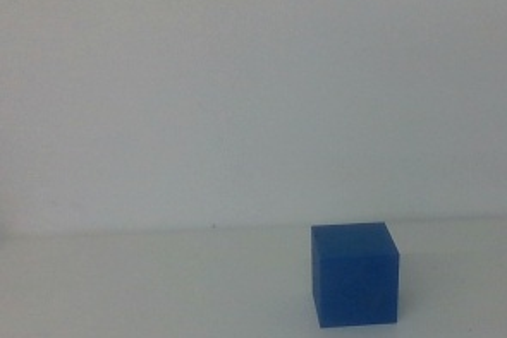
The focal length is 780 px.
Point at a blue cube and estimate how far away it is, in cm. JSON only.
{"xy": [356, 258], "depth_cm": 48.1}
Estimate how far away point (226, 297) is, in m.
0.549
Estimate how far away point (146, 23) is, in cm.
58.7
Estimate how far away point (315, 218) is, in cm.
66.2
